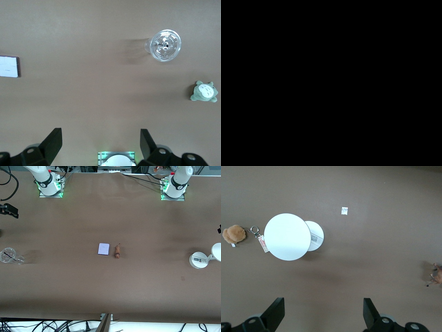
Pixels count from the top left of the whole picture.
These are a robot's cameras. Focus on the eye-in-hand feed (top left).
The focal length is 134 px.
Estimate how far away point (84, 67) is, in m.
0.577
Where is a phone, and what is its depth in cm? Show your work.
Pixel: (9, 66)
Endpoints: (10, 56), (10, 77)
Size in the image = 77 − 56 = 21 px
Actual size ≈ 8.7 cm
Distance = focal length × actual size ÷ size in the image = 134 × 8.7 ÷ 21 = 55.5 cm
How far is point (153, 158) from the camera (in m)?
0.096
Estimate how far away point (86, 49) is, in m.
0.556
